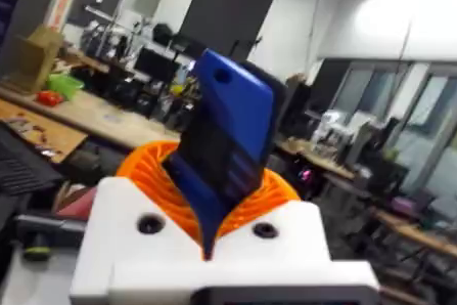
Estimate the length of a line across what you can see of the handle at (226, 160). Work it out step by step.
True span ≈ 4.0 cm
Endpoints: (179, 144), (262, 172)
Span in pixels = √((262 − 179)² + (172 − 144)²) = 88 px
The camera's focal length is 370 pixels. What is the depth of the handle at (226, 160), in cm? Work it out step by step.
Distance = focal length × true span ÷ span in pixels = 370 × 4.0 ÷ 88 = 16.8 cm
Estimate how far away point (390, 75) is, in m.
5.378
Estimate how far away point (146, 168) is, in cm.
17.1
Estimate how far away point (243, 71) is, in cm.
16.5
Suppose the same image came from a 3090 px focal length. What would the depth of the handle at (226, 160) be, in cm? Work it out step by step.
Distance = focal length × true span ÷ span in pixels = 3090 × 4.0 ÷ 88 = 140.5 cm
